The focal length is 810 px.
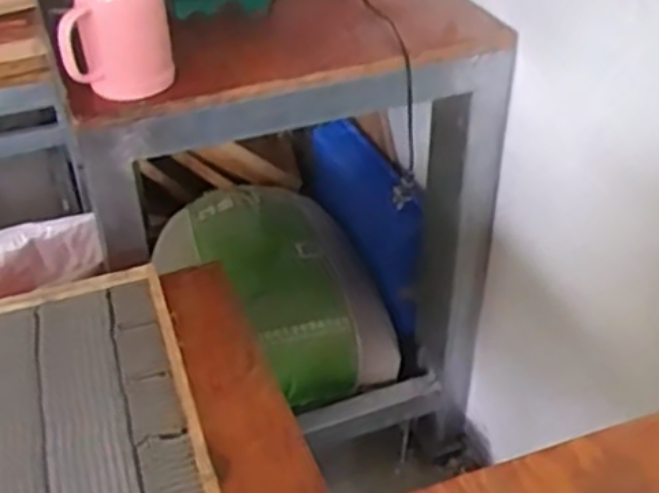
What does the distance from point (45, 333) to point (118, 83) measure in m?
0.258

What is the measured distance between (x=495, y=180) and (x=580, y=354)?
0.240 metres

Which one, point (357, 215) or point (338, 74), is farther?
point (357, 215)

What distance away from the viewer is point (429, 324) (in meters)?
1.234

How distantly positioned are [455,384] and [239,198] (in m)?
0.473

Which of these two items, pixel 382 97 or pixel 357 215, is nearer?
pixel 382 97

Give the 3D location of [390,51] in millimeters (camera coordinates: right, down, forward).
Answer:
(67, -215, 882)

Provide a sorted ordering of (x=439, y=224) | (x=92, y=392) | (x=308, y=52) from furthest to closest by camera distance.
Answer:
1. (x=439, y=224)
2. (x=308, y=52)
3. (x=92, y=392)

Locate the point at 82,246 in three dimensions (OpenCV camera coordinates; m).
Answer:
(-0.335, 0.000, 1.092)

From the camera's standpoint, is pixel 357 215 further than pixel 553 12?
Yes

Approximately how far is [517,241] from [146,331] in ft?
1.705

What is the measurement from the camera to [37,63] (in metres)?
1.323

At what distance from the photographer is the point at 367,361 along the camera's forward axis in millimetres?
1264

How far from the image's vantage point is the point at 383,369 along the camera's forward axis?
127.8 centimetres

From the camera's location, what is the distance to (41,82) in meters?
1.316

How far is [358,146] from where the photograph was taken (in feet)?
4.718

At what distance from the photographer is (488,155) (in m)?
1.012

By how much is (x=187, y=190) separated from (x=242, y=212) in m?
0.302

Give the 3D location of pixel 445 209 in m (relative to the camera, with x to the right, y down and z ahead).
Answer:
(0.158, -0.051, 1.106)

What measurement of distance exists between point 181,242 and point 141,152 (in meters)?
0.545

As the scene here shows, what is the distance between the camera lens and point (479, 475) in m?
0.446

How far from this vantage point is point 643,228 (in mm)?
901

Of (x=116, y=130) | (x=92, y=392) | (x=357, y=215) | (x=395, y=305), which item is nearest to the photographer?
(x=92, y=392)
